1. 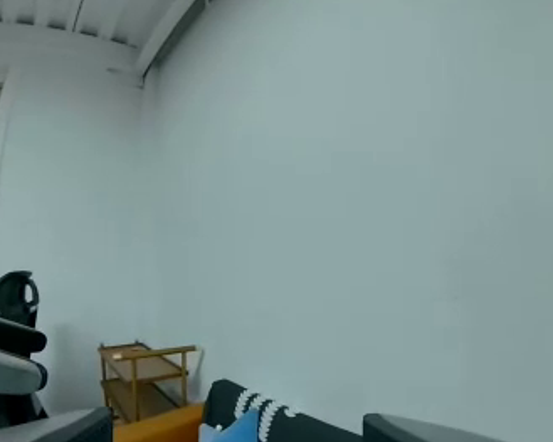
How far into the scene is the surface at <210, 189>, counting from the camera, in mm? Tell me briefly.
The surface at <210, 189> sits about 1093 millimetres away.

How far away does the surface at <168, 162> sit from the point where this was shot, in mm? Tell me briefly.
Around 1420 millimetres.

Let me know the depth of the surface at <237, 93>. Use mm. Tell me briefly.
It's about 1056 millimetres away.

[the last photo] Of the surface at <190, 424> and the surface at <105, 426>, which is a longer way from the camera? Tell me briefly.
The surface at <190, 424> sits farther back.

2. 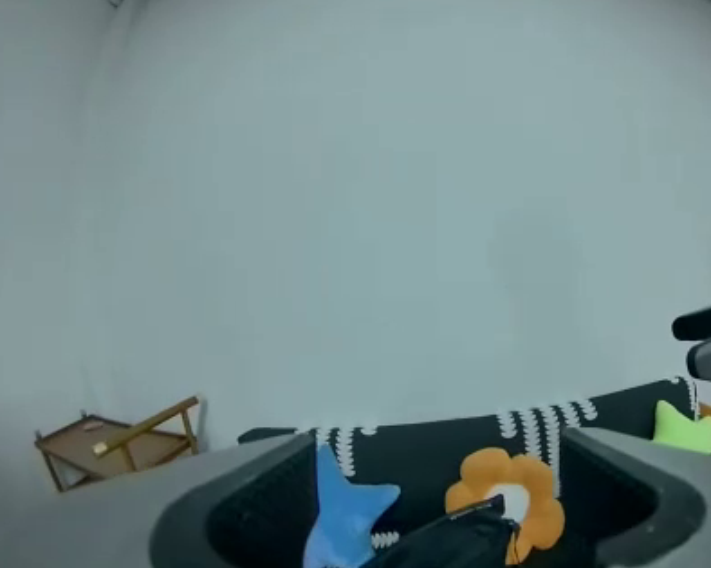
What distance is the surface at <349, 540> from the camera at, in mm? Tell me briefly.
The surface at <349, 540> sits about 487 millimetres away.

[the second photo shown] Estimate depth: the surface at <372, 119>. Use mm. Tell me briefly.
About 701 millimetres from the camera.

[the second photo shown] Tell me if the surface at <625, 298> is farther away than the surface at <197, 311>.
no

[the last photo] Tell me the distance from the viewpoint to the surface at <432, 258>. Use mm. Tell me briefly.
The surface at <432, 258> sits about 677 millimetres away.

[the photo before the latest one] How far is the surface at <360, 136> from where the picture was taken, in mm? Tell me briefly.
Maybe 664 millimetres.

